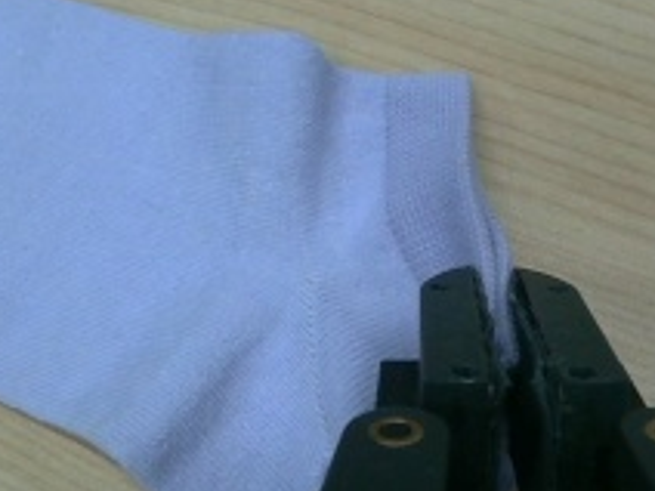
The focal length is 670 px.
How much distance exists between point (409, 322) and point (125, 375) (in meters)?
0.052

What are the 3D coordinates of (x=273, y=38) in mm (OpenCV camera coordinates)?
(-10, -41, 139)

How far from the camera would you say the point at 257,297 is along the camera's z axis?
9.9cm

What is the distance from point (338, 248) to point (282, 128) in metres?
0.041

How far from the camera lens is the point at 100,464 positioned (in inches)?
4.49

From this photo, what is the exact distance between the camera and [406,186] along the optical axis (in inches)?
4.10

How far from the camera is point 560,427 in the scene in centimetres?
6.9

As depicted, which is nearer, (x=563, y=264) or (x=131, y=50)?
(x=563, y=264)

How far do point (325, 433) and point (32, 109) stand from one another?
0.329 ft

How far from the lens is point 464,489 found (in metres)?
0.073

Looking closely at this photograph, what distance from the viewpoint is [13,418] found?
0.121 metres

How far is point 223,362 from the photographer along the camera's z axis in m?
0.095

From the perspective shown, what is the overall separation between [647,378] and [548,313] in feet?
0.111

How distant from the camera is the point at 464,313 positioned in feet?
0.283

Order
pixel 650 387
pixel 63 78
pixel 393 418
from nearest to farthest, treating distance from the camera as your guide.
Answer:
pixel 393 418 < pixel 650 387 < pixel 63 78

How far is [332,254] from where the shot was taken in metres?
0.099

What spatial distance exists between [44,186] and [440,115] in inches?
3.05

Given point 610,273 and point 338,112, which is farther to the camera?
point 338,112

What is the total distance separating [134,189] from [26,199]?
0.068 ft

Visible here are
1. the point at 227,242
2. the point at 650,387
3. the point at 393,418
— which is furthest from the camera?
the point at 227,242

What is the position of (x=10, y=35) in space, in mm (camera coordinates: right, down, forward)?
(-67, -45, 160)

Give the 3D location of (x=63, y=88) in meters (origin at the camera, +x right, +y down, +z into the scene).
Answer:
(-0.054, -0.032, 0.152)

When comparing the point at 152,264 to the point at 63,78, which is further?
the point at 63,78
